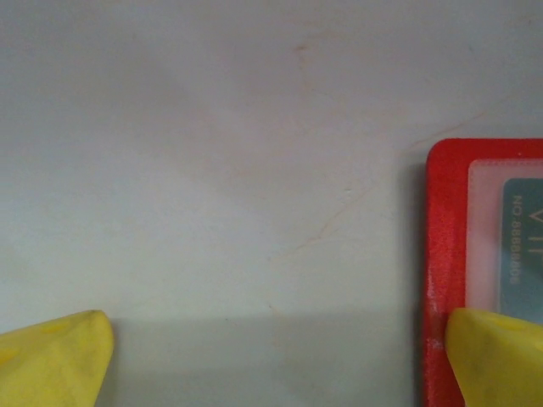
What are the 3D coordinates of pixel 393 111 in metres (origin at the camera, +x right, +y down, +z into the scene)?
(0.037, -0.028, 0.102)

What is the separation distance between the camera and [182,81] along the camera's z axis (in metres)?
0.100

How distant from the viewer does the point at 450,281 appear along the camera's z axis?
9.6 centimetres

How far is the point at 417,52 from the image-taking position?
102 mm

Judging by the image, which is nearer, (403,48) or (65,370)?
(65,370)

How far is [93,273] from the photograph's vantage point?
0.327 ft

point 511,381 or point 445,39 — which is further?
point 445,39

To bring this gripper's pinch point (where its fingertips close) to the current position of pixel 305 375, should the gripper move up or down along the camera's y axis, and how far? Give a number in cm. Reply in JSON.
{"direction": "down", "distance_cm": 1.8}

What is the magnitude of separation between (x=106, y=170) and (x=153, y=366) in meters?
0.061

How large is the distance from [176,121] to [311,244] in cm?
5.5

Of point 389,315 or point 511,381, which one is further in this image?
point 389,315

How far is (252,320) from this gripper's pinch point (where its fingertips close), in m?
0.011

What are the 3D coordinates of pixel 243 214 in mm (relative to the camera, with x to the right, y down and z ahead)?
(-8, 3, 101)

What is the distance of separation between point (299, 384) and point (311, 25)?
0.110 metres

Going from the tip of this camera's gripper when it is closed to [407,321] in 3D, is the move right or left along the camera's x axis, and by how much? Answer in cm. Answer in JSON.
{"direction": "right", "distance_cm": 4.0}

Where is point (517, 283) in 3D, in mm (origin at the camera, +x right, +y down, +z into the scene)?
(71, 23, 95)

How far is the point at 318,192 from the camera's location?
10.1 centimetres

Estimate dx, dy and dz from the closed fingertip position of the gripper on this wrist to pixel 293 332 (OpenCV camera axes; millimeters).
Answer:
(5, 5, 8)

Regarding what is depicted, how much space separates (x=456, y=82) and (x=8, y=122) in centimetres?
13.6

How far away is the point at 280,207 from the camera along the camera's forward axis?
101 mm

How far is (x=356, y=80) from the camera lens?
0.332 ft

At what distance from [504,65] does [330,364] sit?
107 millimetres

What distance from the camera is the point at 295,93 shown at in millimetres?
101

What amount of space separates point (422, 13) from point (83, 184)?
11.6 centimetres

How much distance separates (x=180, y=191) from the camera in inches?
3.94
